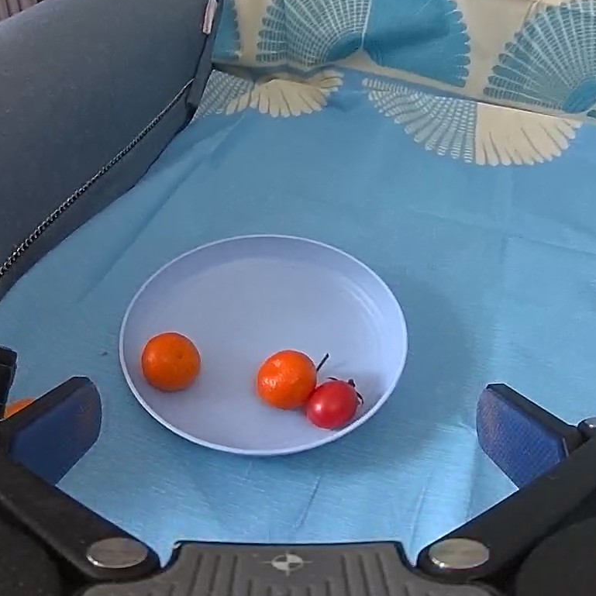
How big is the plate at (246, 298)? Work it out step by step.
Real span ≈ 19.4 cm
Edges: (120, 345), (406, 345)
Span in the image = 406 - 120 = 286 px
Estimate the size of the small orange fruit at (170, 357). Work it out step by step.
Real span ≈ 3.8 cm
Edges: (170, 332), (170, 391)
Span in the image = 391 - 332 = 59 px
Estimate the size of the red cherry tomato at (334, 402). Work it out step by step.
Real span ≈ 3.5 cm
Edges: (313, 424), (353, 384)
Span in the image = sqrt((353 - 313)^2 + (424 - 384)^2) = 57 px
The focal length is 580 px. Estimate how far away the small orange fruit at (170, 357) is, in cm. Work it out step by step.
Depth = focal length * real span / span in the image = 580 * 3.8 / 59 = 37.4 cm
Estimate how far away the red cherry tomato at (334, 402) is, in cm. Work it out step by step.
Depth = focal length * real span / span in the image = 580 * 3.5 / 57 = 35.6 cm
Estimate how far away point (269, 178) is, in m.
0.563
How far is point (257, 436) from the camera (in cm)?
34.7
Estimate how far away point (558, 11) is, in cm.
57.5
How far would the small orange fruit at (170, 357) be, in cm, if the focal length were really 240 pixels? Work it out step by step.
Depth = focal length * real span / span in the image = 240 * 3.8 / 59 = 15.5 cm
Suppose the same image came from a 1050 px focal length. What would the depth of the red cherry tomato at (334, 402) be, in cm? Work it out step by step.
Depth = focal length * real span / span in the image = 1050 * 3.5 / 57 = 64.5 cm
